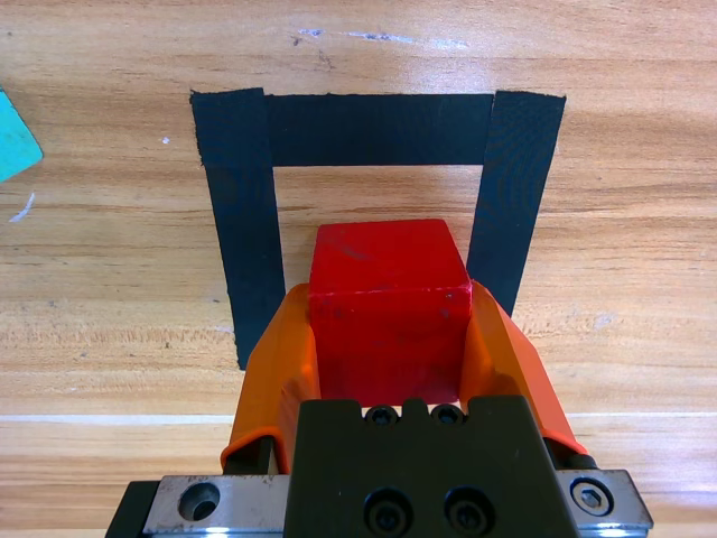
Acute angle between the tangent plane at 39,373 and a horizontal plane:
0 deg
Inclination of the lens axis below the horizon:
58 deg
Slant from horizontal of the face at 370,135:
0 deg
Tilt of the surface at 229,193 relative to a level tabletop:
0 deg
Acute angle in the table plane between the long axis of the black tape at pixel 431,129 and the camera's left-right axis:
0 deg
